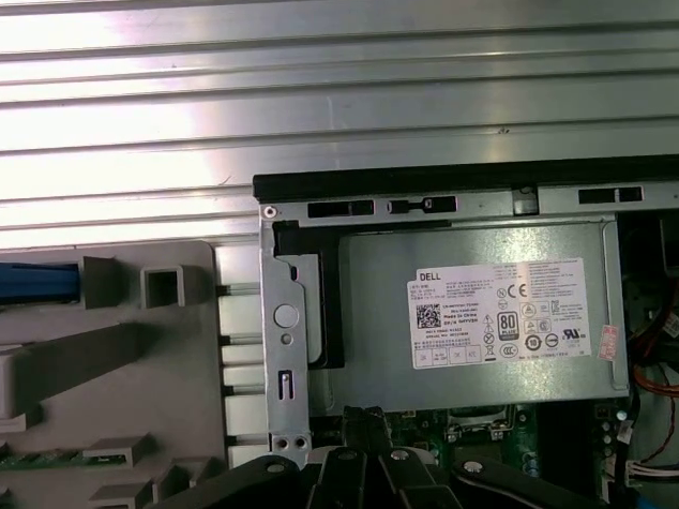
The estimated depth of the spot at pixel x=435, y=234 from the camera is 181 mm.
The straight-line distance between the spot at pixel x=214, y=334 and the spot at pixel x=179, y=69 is 217 mm.
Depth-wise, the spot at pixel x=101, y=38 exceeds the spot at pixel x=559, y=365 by 164 mm.
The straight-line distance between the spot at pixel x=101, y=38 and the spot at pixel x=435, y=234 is 332 mm.
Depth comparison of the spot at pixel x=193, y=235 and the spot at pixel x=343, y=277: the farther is the spot at pixel x=193, y=235.
